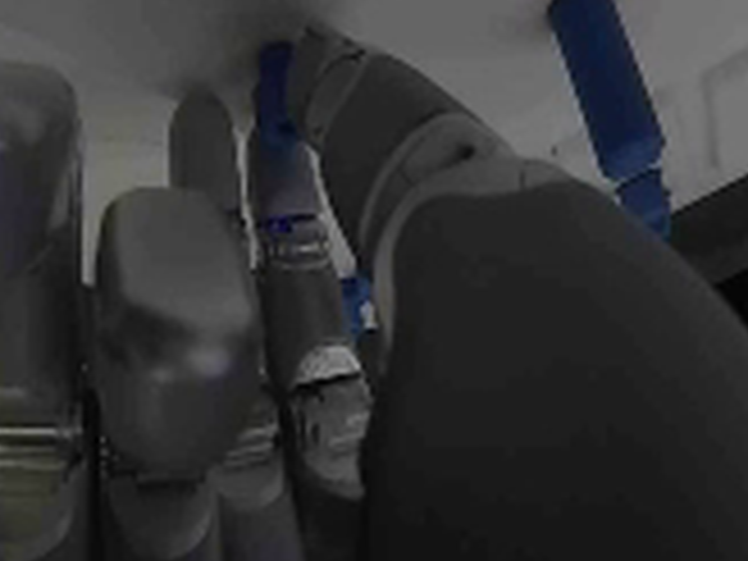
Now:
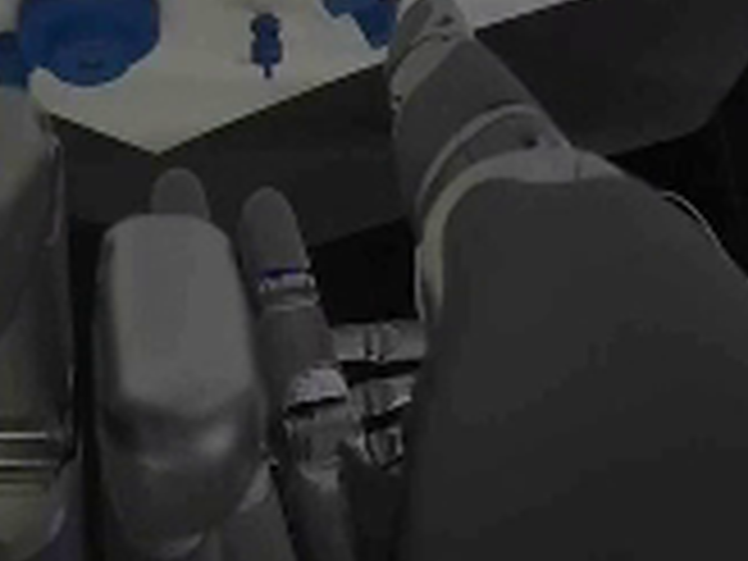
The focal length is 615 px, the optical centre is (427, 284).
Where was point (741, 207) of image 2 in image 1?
out of view
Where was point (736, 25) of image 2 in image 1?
out of view
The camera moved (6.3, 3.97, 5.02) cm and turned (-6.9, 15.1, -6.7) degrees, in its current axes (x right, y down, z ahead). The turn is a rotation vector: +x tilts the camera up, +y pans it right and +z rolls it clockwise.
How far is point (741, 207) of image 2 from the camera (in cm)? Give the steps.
In image 1: out of view, so can't triangulate
Depth ≈ 129.0 cm
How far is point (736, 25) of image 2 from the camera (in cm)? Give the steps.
In image 1: out of view, so can't triangulate
Depth ≈ 42.0 cm
